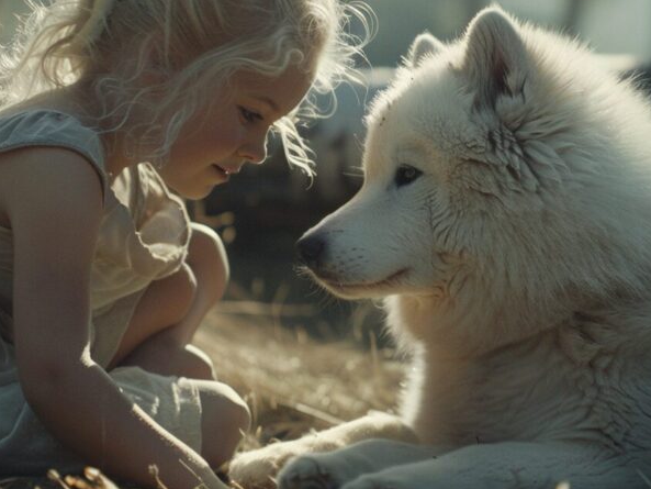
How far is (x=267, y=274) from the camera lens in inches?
265

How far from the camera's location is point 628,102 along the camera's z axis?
291 cm

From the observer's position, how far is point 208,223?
6.05 metres

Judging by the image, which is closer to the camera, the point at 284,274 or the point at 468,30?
the point at 468,30

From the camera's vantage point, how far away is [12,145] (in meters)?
2.62

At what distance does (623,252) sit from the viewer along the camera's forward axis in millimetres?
2657

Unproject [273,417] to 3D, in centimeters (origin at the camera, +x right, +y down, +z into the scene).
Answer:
(-18, 62, 399)

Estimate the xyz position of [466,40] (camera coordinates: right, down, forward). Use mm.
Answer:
(357, -518, 2846)

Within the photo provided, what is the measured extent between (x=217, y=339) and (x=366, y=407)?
3.66 feet

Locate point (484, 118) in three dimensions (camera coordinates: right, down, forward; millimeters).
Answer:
(393, -311, 2762)

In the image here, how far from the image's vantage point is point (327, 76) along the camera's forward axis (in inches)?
130

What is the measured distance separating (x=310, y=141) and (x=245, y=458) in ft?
11.7

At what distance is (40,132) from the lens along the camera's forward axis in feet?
8.63

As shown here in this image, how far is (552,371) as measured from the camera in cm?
267

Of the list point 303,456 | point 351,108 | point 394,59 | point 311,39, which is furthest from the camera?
point 394,59

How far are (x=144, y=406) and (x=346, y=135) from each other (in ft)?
11.7

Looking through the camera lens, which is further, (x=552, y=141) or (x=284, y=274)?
(x=284, y=274)

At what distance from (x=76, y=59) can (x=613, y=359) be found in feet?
5.23

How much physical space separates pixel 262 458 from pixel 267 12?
3.85 ft

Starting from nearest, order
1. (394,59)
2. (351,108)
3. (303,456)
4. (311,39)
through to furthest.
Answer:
(303,456) → (311,39) → (351,108) → (394,59)

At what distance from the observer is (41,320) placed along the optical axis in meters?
2.50

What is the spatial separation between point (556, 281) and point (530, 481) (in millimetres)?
515

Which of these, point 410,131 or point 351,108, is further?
point 351,108
